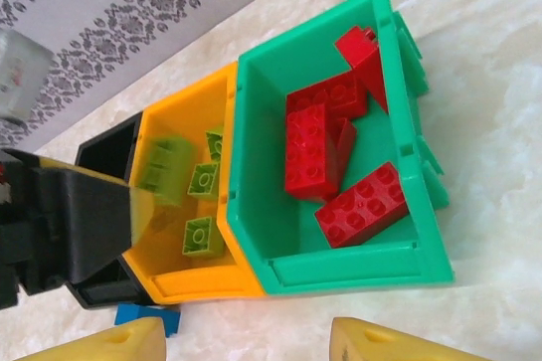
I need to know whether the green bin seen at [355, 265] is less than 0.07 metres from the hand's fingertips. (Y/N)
N.
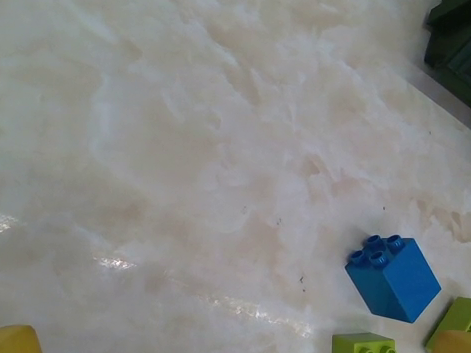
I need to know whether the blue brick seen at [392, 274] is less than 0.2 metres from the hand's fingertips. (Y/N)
Y.
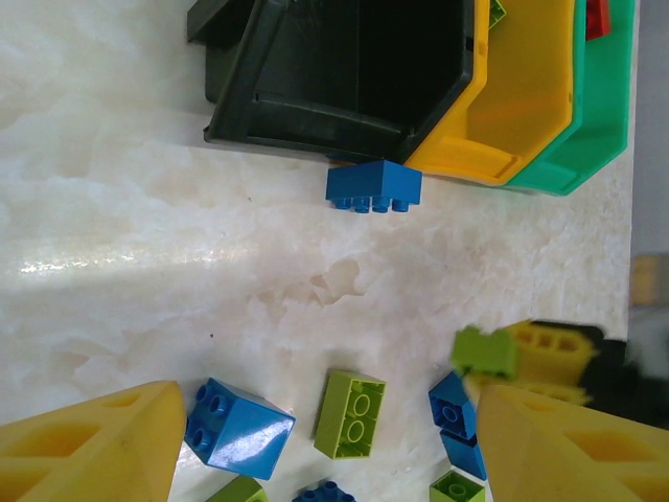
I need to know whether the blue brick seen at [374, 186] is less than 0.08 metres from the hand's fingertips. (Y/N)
N.
